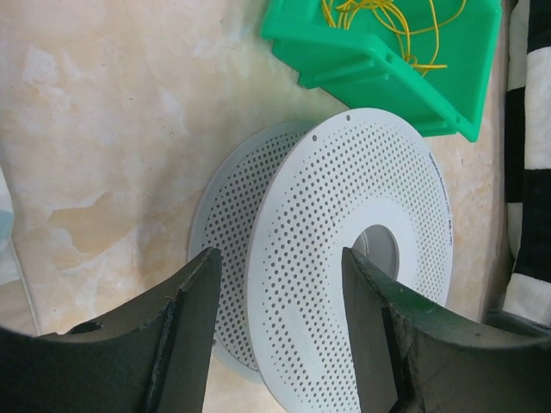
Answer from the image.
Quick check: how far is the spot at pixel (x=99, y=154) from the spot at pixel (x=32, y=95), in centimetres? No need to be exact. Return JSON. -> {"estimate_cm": 4}
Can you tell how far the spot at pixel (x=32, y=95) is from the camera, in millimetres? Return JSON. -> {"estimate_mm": 175}
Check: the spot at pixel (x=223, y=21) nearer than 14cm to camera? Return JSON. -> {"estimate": false}
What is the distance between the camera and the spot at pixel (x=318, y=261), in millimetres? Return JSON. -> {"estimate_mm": 204}
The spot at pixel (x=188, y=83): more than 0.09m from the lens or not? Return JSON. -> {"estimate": true}
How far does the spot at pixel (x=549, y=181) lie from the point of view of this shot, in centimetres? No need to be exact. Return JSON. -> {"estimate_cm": 46}
